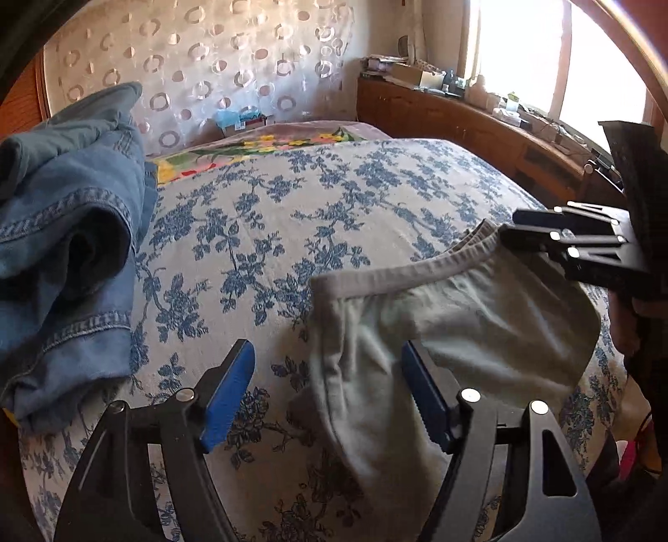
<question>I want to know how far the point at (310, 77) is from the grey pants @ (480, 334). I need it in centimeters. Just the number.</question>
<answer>208.5</answer>
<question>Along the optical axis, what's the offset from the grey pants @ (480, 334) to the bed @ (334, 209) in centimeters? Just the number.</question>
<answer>9.1</answer>
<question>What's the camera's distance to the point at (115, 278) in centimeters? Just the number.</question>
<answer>12.1</answer>
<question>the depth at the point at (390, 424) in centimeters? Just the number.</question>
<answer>10.1</answer>
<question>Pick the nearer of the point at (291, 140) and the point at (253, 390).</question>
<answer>point at (253, 390)</answer>
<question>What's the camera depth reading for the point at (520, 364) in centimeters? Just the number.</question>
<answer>11.7</answer>
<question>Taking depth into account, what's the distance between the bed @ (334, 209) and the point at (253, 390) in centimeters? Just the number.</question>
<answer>16.4</answer>
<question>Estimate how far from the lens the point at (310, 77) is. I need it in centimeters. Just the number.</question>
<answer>149.9</answer>
